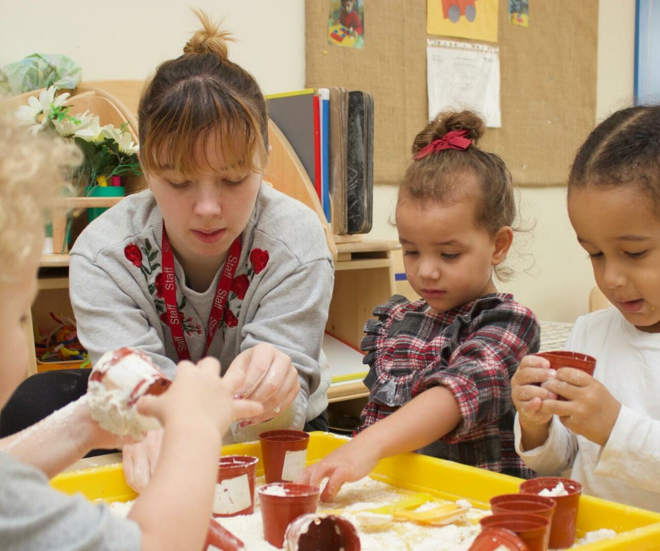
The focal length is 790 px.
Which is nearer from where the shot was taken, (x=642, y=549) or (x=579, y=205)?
(x=642, y=549)

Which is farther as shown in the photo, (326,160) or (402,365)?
(326,160)

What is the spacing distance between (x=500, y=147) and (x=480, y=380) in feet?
7.72

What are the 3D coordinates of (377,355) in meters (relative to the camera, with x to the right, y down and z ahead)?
(0.09, 0.15, 1.45)

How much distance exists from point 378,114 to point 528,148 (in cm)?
90

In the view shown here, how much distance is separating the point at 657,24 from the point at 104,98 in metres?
3.10

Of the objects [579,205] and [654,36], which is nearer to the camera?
[579,205]

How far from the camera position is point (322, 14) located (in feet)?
8.85

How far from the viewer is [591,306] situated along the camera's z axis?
10.6ft

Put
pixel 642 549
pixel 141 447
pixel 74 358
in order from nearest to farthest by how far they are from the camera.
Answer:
pixel 642 549 → pixel 141 447 → pixel 74 358

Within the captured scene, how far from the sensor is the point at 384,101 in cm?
295

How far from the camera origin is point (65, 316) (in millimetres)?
2170

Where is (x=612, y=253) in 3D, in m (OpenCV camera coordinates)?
(0.38, -0.03, 1.07)

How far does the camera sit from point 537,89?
11.6ft

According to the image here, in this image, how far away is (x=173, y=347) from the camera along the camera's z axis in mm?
1466

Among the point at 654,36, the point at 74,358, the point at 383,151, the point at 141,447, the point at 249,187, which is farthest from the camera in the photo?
the point at 654,36

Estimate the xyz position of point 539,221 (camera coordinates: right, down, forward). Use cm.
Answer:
(98, -25, 370)

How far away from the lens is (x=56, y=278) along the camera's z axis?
1.76 meters

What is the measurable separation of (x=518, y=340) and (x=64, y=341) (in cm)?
125

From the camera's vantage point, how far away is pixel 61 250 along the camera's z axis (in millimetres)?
1774

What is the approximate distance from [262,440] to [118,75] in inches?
62.8

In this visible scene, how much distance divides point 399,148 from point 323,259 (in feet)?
5.37

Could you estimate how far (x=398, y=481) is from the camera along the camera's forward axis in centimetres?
110
